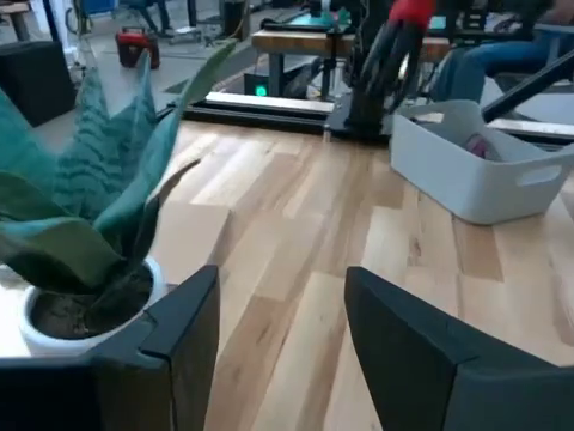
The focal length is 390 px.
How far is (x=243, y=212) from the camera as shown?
19.29 inches

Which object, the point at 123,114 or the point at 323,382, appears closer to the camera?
the point at 123,114

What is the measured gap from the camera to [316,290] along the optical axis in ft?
1.237

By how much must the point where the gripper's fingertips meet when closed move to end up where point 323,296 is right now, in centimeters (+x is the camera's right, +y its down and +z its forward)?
(3.2, 5.7, 26.1)

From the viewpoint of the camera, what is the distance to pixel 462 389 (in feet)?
0.191

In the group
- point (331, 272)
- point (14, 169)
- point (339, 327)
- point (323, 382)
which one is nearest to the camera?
point (14, 169)

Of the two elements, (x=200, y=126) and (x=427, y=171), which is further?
(x=200, y=126)

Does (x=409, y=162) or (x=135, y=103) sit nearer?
(x=135, y=103)

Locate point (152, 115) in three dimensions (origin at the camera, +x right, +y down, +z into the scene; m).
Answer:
(-0.093, -0.069, 0.262)

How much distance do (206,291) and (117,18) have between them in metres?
6.186

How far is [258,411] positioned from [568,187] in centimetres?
52.0

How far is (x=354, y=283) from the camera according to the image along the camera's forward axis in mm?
101

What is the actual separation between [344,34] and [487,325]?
4.950ft

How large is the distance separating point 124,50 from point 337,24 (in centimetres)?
373.6

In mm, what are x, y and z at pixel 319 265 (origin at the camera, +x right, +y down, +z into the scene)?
(33, 52, 408)

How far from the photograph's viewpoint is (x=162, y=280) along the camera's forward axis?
269mm

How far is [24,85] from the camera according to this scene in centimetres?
285.7

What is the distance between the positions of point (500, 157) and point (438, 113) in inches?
4.37

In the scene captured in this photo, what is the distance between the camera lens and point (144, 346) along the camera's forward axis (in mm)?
61

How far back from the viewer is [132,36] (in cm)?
436.8

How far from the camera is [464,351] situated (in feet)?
0.209

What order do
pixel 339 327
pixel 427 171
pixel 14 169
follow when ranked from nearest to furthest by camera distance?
pixel 14 169, pixel 339 327, pixel 427 171

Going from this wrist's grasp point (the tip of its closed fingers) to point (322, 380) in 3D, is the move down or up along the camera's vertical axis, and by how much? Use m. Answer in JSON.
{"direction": "down", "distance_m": 0.106}

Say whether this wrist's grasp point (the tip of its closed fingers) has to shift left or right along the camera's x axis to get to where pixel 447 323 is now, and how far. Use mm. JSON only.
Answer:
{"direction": "right", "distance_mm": 28}

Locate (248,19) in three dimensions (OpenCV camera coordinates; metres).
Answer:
(-0.524, -2.604, 5.132)

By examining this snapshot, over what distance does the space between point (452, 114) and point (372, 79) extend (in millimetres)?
129

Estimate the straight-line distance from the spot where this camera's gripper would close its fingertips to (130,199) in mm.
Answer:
116
